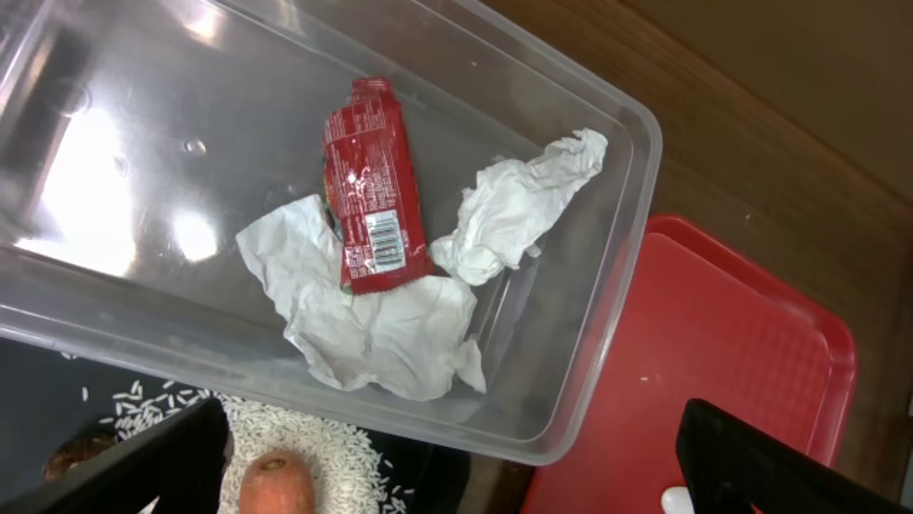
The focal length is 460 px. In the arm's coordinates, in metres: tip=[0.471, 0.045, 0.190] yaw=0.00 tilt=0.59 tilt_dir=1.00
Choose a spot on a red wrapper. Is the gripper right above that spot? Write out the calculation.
Red wrapper: pixel (368, 177)
Going straight down, the gripper lands at: (351, 331)
Gap right in the picture ≈ 0.007 m
Gap up in the picture ≈ 0.082 m
Picture right, in the arm's axes = (cos(yaw), sin(yaw)) = (cos(0.00), sin(0.00)) = (1.000, 0.000)
Picture up, in the arm's axes = (-sin(yaw), cos(yaw)) = (0.000, 1.000)
Move = gap right × picture right + gap up × picture up = 0.007 × (1.000, 0.000) + 0.082 × (0.000, 1.000) = (0.007, 0.082) m
Goal = tip + move = (0.471, 0.045) + (0.007, 0.082) = (0.478, 0.127) m
Length of the move = √(0.007² + 0.082²) = 0.082 m
Lined up (within 0.02 m)? 0.082 ≥ 0.02, so no
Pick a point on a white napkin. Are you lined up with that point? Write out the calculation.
White napkin: pixel (381, 337)
Going straight down, the gripper lands at: (351, 331)
Gap right in the picture ≈ 0.018 m
Gap up in the picture ≈ -0.005 m
Picture right, in the arm's axes = (cos(yaw), sin(yaw)) = (cos(0.00), sin(0.00)) = (1.000, 0.000)
Picture up, in the arm's axes = (-sin(yaw), cos(yaw)) = (0.000, 1.000)
Move = gap right × picture right + gap up × picture up = 0.018 × (1.000, 0.000) + (-0.005) × (0.000, 1.000) = (0.018, -0.005) m
Goal = tip + move = (0.471, 0.045) + (0.018, -0.005) = (0.489, 0.040) m
Length of the move = √(0.018² + (-0.005)²) = 0.019 m
Lined up (within 0.02 m)? 0.019 < 0.02, so yes
